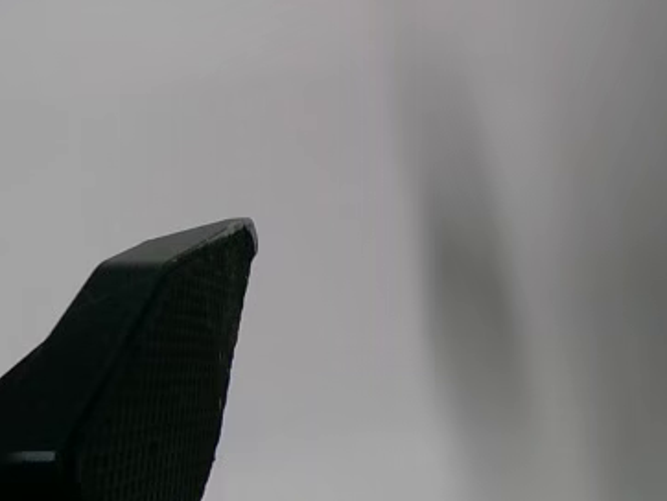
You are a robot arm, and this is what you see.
Which object lies further away from the lens, pixel (621, 282) or pixel (157, 262)?
Answer: That would be pixel (621, 282).
Find the distance between pixel (157, 262) and pixel (608, 330).
Answer: That's roughly 11.5 centimetres.
Please tell me the depth of pixel (568, 185) as seen from the camera.
Answer: It's 16.4 centimetres away.
Pixel (608, 330) is how far from the camera?
Answer: It's about 15.9 centimetres away.
Work out how far pixel (352, 140) is from the camera's viewpoint.
Answer: 17.7 centimetres.
How far off is pixel (575, 161) from whoever took this picture?
Answer: Pixel (575, 161) sits about 16.4 centimetres away.
Say the depth of pixel (500, 201).
Answer: 16.8 centimetres or so.
